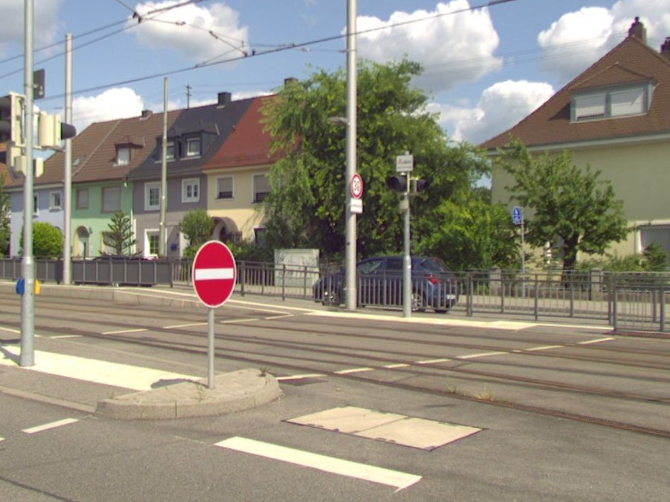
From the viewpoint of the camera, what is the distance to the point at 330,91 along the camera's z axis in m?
33.3

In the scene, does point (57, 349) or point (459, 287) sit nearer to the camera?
point (57, 349)

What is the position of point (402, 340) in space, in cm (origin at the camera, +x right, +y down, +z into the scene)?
(106, 142, 1249)

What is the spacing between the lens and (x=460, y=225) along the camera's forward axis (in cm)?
2941

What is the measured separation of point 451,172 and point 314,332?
18.8 meters

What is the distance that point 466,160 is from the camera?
3045cm

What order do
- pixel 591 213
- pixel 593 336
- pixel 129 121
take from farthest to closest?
pixel 129 121 > pixel 591 213 > pixel 593 336

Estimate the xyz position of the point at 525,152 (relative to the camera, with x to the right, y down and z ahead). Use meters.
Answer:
(6.86, -3.54, 28.49)

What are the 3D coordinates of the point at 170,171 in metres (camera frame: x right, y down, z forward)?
(-9.71, -4.56, 42.51)

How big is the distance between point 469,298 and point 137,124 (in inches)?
1536

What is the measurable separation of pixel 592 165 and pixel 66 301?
21955mm

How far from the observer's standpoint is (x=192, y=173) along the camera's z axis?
137 ft

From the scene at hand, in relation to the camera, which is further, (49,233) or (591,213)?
(49,233)

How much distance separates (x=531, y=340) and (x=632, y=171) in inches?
813

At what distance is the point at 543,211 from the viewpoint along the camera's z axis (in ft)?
95.8

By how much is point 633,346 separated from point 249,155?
30953 millimetres

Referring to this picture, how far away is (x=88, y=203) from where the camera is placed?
4699 centimetres

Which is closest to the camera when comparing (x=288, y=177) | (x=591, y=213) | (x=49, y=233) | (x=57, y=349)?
(x=57, y=349)

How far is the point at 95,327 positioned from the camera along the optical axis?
523 inches

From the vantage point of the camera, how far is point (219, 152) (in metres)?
42.7

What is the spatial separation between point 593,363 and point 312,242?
2368 cm

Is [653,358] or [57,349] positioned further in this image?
[653,358]

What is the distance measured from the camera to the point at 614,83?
31.9 metres
